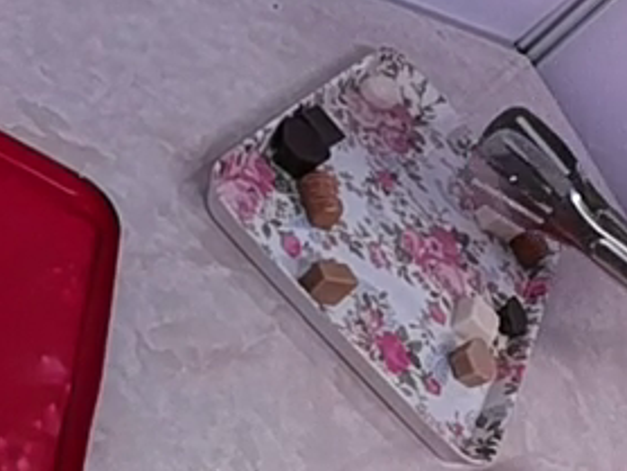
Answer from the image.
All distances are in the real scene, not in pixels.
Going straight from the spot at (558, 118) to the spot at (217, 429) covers 653 millimetres.
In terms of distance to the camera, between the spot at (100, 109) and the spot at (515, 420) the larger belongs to the spot at (515, 420).
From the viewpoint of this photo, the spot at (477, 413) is 443 millimetres away.
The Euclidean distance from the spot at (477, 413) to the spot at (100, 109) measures 265 millimetres.
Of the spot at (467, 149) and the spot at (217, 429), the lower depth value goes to the spot at (217, 429).
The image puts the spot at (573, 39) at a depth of 952 millimetres.
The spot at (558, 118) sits 858 millimetres from the camera.
